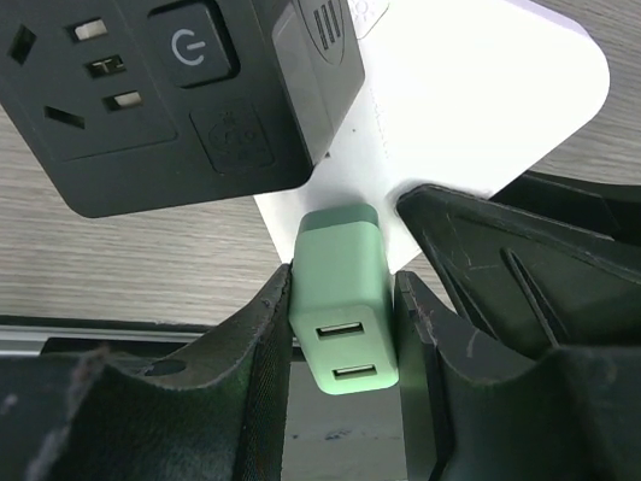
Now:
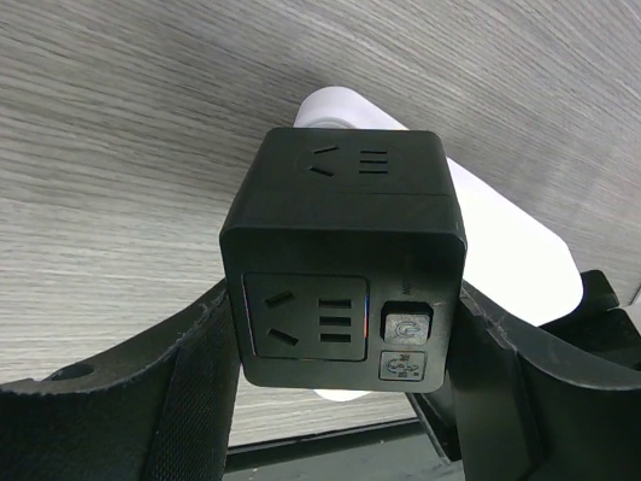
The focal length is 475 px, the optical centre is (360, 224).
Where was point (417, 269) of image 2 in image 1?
moved
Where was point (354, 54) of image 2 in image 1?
out of view
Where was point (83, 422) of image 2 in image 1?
on the gripper
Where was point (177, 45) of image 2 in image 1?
out of view
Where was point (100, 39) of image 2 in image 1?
out of view
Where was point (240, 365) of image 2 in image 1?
on the gripper
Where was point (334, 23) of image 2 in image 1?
out of view
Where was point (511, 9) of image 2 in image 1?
out of view
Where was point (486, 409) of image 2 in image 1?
on the gripper
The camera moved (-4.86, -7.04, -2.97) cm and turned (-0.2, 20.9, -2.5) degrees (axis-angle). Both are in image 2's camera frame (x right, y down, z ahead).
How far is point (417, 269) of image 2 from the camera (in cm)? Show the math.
Same point in image 1: it moved, so can't triangulate
Estimated depth ~ 11.2 cm
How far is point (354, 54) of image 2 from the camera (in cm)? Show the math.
Same point in image 1: out of view, so can't triangulate
Estimated depth ~ 19.6 cm
